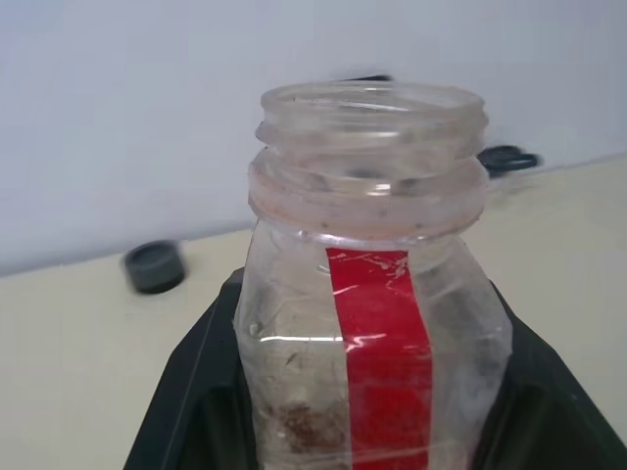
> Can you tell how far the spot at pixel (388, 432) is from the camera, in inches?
2.4 in.
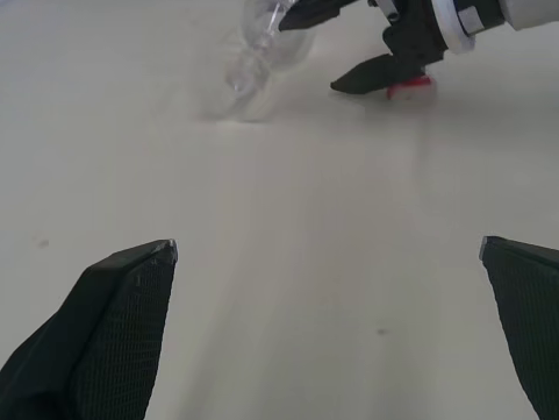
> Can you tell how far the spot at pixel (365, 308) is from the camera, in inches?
8.9 in.
